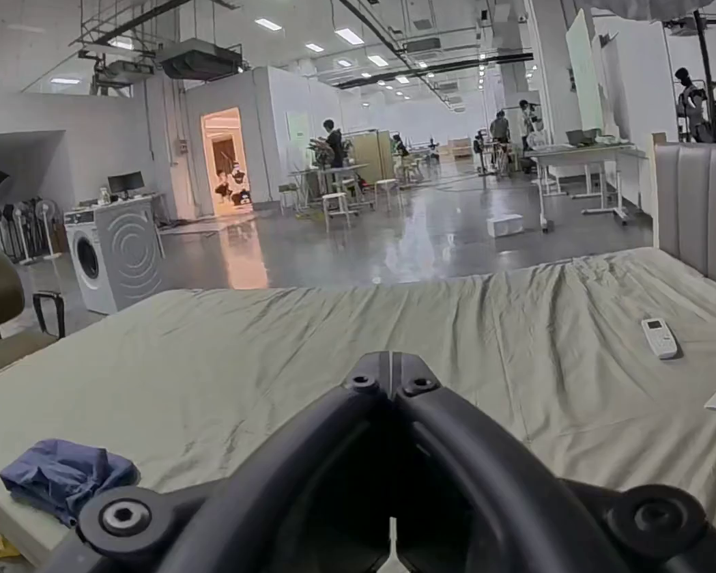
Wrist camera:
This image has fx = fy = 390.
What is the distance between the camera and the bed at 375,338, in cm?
It's 95.4 centimetres away.
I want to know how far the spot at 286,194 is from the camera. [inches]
It's about 280.2 inches away.
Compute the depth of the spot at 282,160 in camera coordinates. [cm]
It's 716.1 centimetres away.
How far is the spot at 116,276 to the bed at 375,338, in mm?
Just about 2500 millimetres.
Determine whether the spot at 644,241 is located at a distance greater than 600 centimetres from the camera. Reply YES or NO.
NO.
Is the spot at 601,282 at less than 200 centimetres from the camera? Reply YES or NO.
YES.
